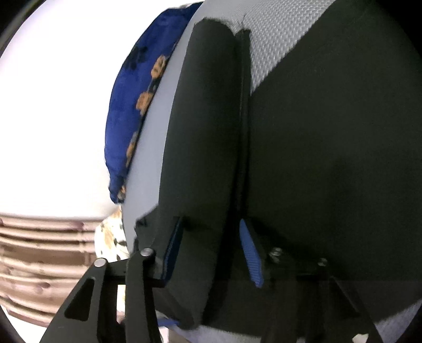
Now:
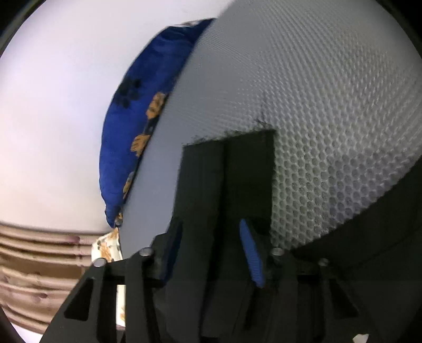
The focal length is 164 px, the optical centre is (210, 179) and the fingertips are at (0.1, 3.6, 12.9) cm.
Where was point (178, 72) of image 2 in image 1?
[177, 39]
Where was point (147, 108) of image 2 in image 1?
[152, 68]
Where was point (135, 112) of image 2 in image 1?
[141, 72]
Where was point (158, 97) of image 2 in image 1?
[161, 59]
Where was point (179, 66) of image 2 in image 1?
[177, 35]
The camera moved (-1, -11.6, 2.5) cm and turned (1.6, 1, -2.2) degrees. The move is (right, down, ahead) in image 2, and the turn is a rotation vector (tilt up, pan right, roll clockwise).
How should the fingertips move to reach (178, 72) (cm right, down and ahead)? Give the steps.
Match in image 1: (177, 39)
Lens distortion: too large to triangulate
Depth by eye ≈ 24.7 cm
Right of the camera ≈ -5.7 cm
Down from the camera ≈ -19.3 cm
From the fingertips = (right, down, depth) − fingertips = (-5.7, -19.3, 24.7) − (0.1, 3.6, 12.9) = (-5.8, -22.9, 11.8) cm
Would the fingertips close on that exact spot? no
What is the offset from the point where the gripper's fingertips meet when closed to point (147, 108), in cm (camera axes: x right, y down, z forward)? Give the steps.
Match in image 1: (152, 68)
Lens distortion: too large to triangulate
Depth by eye ≈ 27.9 cm
Right of the camera ≈ -12.0 cm
Down from the camera ≈ -13.7 cm
From the fingertips = (right, down, depth) − fingertips = (-12.0, -13.7, 27.9) − (0.1, 3.6, 12.9) = (-12.1, -17.3, 15.0) cm
Would the fingertips close on that exact spot? no
